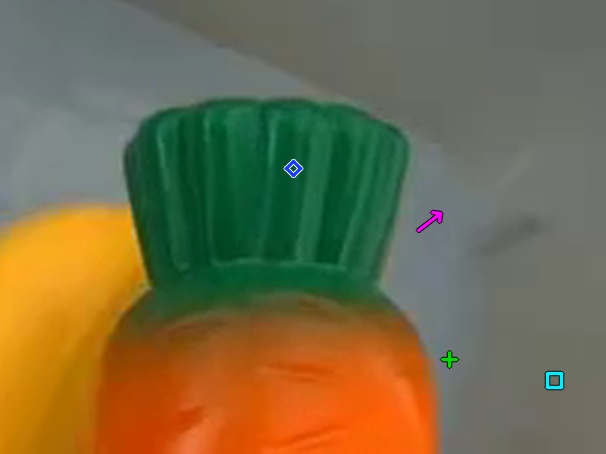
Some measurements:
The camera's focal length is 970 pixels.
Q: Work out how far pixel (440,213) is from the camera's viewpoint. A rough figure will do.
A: Relative to the camera, pixel (440,213) sits at a depth of 8 in.
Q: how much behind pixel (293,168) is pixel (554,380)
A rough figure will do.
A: Compared with pixel (293,168), pixel (554,380) is farther from the lens by 4 in.
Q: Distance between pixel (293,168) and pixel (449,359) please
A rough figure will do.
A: The 3D distance between pixel (293,168) and pixel (449,359) comes to 4 in.
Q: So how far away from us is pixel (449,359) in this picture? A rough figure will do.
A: Pixel (449,359) has a depth from the camera of 7 in.
